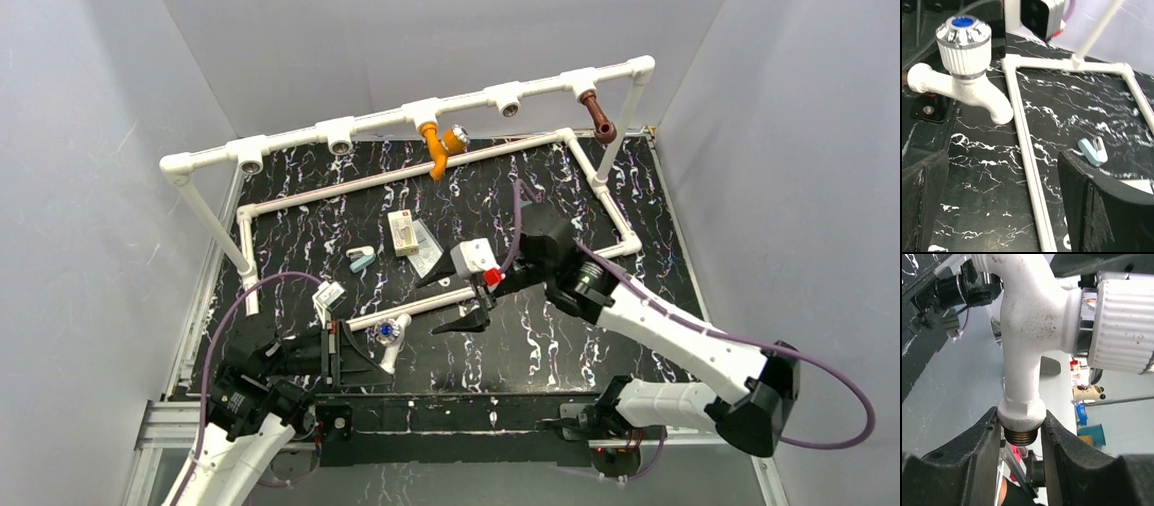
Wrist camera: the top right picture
left or right from the jaws to the white faucet @ [965, 86] ... Left
the white faucet @ [965, 86] forward offset from fingertips along the gripper's pointing direction ... 2 in
